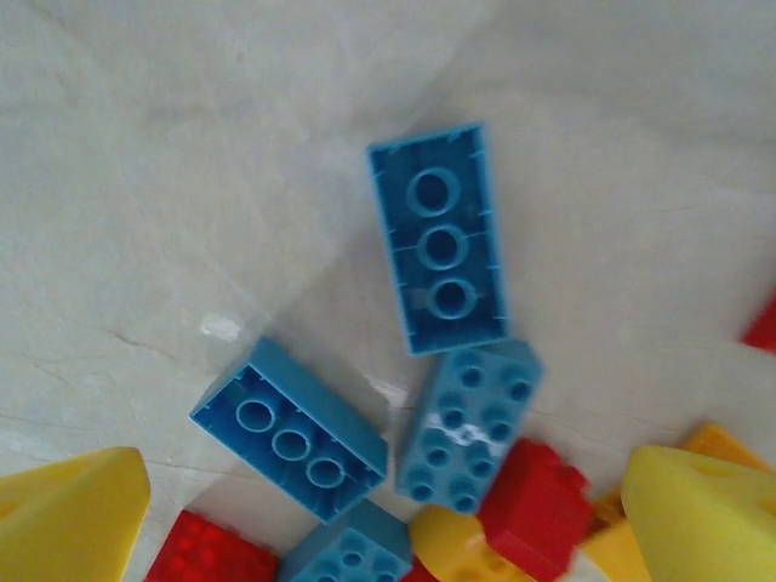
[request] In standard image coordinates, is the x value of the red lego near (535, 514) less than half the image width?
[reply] no
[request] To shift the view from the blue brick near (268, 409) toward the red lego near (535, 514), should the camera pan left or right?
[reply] right
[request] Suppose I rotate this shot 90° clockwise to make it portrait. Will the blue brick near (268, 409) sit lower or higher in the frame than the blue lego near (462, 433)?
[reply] higher
